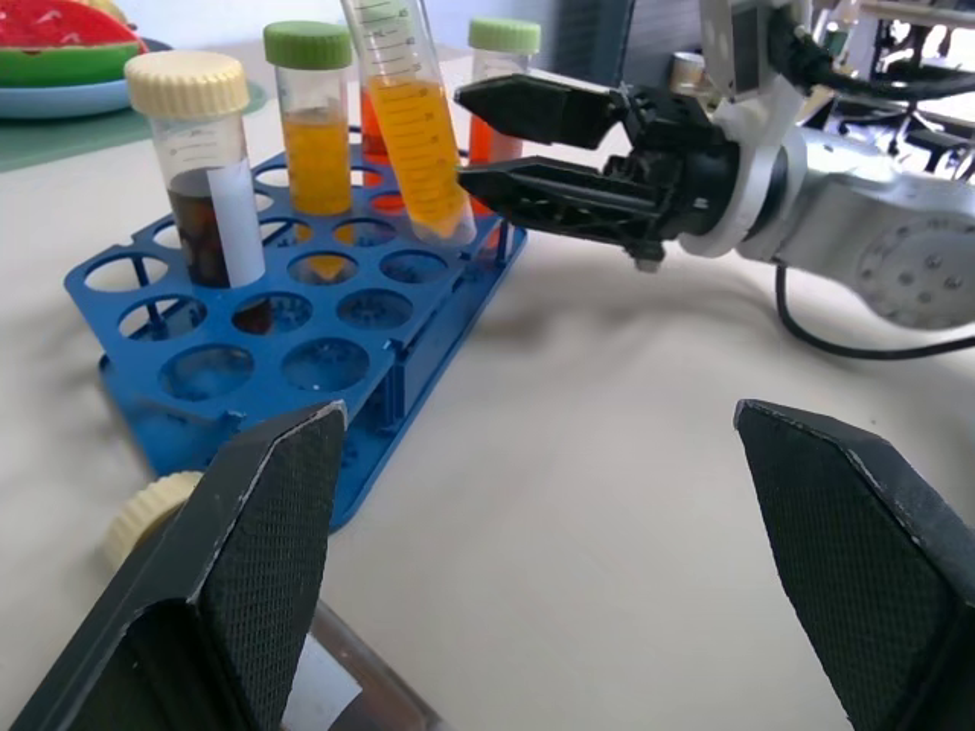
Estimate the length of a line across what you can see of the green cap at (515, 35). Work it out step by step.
Actual size ≈ 3.3 cm
Edge pixels: (470, 32), (540, 38)
Apparent size = √((540 − 470)² + (38 − 32)²) = 70 px
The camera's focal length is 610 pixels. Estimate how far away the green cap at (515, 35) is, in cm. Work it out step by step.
Depth = focal length × actual size ÷ apparent size = 610 × 3.3 ÷ 70 = 28.8 cm
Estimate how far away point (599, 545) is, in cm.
19.8
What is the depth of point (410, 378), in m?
0.23
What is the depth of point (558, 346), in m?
0.28
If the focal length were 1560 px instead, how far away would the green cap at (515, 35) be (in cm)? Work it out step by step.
Depth = focal length × actual size ÷ apparent size = 1560 × 3.3 ÷ 70 = 73.5 cm
